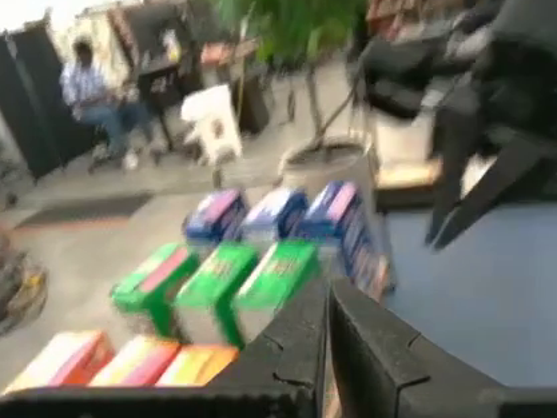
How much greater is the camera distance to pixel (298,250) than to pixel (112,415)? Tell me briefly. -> Depth difference is 29.9 cm.
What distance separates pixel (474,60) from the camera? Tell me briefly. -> 24.7 cm, roughly.
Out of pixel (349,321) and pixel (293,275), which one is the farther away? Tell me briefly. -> Pixel (293,275), by depth.
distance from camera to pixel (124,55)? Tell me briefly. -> It's 406.3 cm away.
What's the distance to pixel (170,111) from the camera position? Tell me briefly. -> The camera is 433.3 cm from pixel (170,111).
